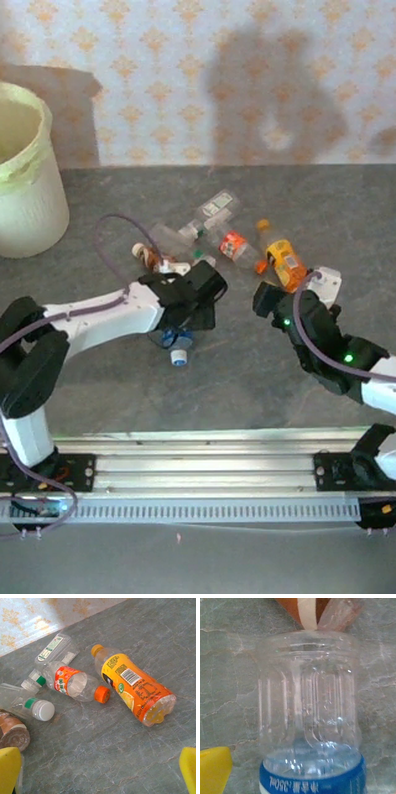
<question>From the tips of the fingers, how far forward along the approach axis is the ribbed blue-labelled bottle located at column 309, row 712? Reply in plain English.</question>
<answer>Along the gripper's pointing direction, the ribbed blue-labelled bottle located at column 309, row 712 lies ahead of the fingertips by 5.1 centimeters.</answer>
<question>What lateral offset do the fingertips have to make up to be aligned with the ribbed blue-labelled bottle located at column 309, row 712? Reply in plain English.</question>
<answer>I need to move sideways to line up with the ribbed blue-labelled bottle located at column 309, row 712, and the move is 0.8 centimeters to the left.</answer>
